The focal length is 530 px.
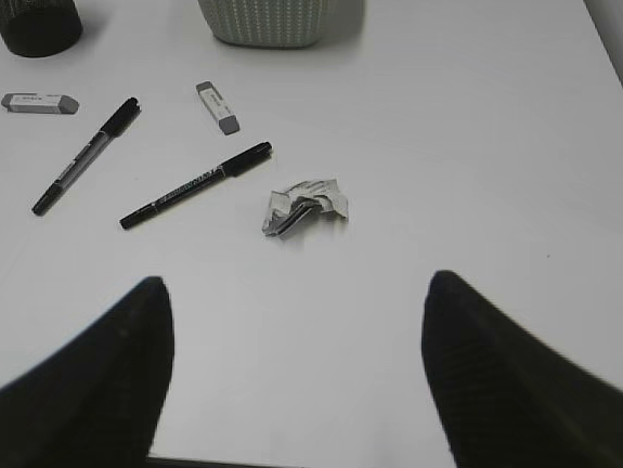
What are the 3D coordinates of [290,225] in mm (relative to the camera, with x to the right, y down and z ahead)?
(-16, -6, 399)

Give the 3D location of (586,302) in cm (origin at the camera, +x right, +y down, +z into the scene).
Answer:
(19.5, 4.8, 38.4)

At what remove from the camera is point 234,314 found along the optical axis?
0.372m

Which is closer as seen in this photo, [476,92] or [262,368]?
[262,368]

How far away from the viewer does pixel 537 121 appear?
49.0cm

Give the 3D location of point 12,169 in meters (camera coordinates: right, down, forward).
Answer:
(-0.250, -0.054, 0.443)

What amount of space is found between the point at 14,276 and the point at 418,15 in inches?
18.72

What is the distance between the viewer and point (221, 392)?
342 millimetres

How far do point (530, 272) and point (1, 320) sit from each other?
37.4 cm

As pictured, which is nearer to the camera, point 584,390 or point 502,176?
point 584,390

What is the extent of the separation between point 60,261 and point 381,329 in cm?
23.9

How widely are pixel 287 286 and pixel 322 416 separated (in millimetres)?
93

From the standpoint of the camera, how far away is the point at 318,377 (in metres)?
0.348

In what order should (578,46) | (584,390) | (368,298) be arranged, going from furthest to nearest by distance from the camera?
1. (578,46)
2. (368,298)
3. (584,390)

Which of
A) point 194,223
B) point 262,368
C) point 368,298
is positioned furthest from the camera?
point 194,223

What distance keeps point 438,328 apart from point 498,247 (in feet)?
1.047

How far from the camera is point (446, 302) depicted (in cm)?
10.6

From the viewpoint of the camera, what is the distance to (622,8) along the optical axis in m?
0.561

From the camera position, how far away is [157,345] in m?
0.109

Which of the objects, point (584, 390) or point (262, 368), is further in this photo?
point (262, 368)

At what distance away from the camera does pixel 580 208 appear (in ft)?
1.419

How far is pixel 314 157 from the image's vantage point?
0.458 metres

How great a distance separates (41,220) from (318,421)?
260mm
